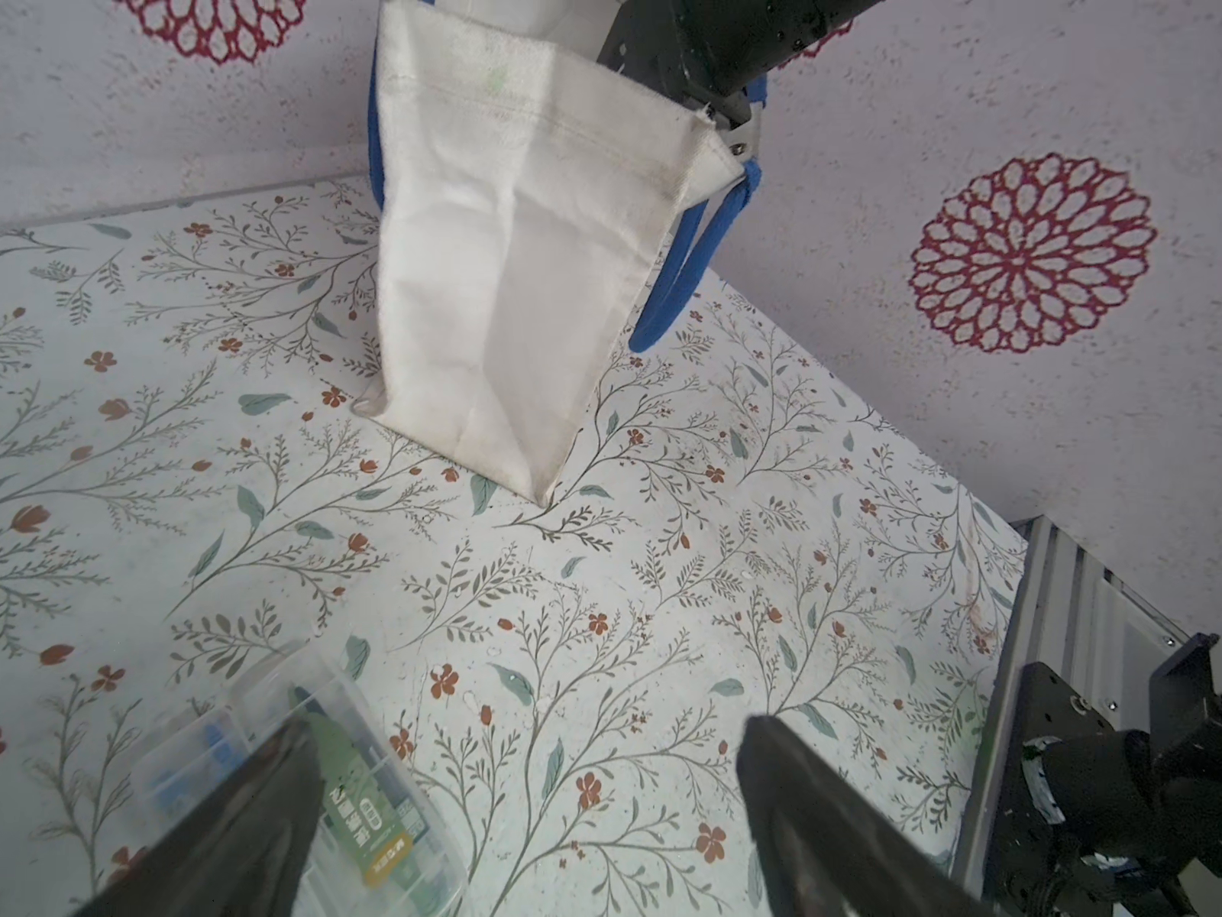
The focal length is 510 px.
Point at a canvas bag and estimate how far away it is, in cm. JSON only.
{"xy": [544, 166], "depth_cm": 22.6}
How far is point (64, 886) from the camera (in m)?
0.202
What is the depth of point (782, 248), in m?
0.617
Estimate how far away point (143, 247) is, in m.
0.390
